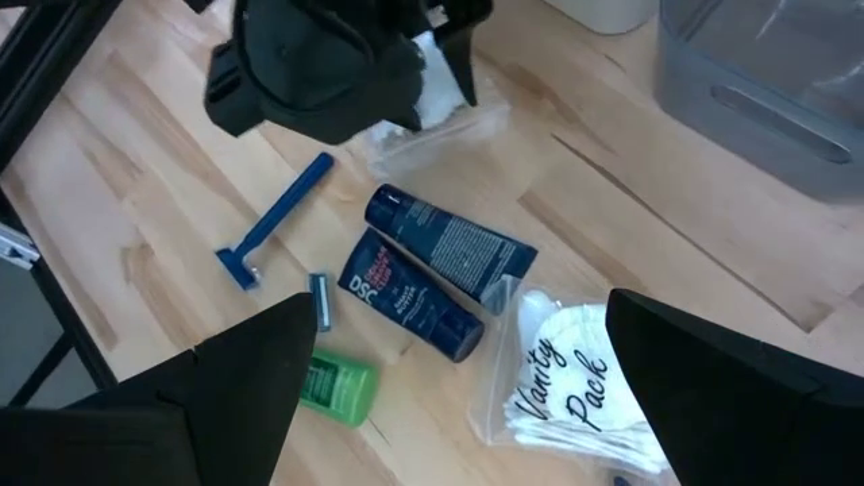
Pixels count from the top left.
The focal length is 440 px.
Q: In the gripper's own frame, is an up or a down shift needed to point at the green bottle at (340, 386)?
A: down
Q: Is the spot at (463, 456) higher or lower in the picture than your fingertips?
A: lower
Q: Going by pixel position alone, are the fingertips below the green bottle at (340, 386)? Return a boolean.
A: false
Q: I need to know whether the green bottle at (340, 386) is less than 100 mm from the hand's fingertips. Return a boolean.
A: false
